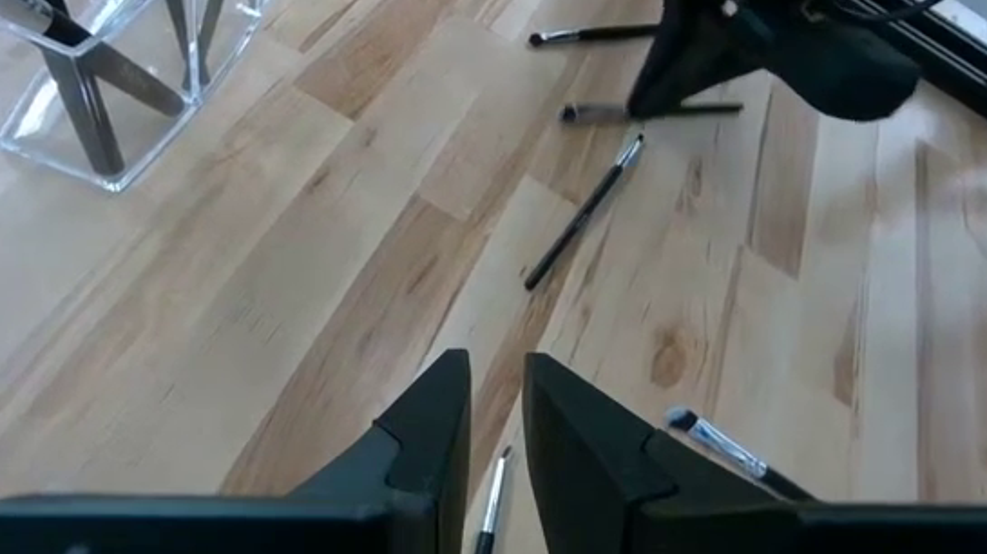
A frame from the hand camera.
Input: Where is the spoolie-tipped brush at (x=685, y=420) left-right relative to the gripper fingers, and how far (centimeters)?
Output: right 9.9 centimetres
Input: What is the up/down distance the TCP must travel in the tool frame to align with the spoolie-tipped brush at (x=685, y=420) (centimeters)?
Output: down 10.1 centimetres
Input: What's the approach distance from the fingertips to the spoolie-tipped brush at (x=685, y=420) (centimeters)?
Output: about 14.1 centimetres
